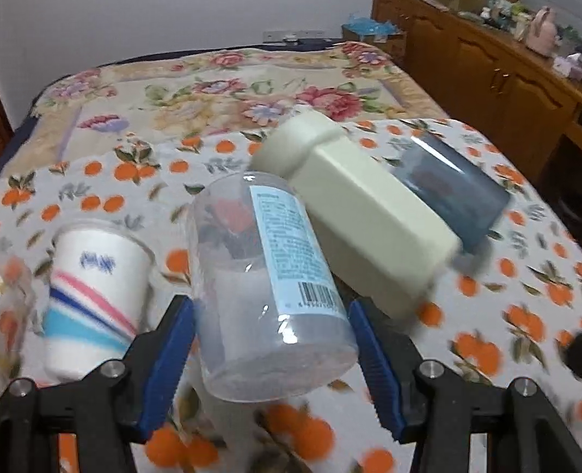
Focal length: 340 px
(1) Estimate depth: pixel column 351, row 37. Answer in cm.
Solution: It's about 165.9 cm away.
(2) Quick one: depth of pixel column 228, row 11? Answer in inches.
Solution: About 64.5 in from the camera.
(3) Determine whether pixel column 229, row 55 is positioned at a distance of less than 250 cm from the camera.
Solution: Yes
